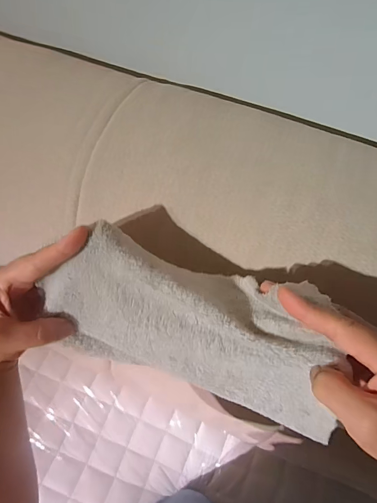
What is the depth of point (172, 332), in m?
0.264
